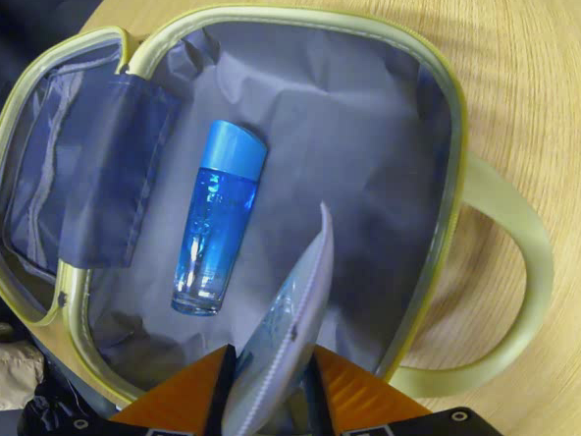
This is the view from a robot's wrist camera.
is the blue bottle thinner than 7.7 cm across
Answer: yes
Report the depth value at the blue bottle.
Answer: approx. 20.7 cm
